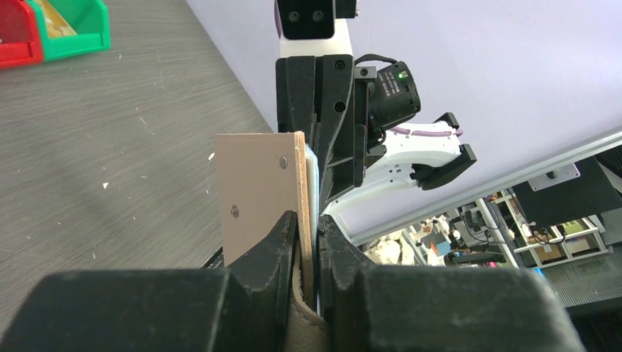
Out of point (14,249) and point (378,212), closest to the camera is point (14,249).
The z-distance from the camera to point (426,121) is 0.81 m.
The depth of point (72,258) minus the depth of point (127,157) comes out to -0.12 m.
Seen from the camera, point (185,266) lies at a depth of 0.51 m.
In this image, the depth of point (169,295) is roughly 0.03 m.
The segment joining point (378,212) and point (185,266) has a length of 0.60 m.
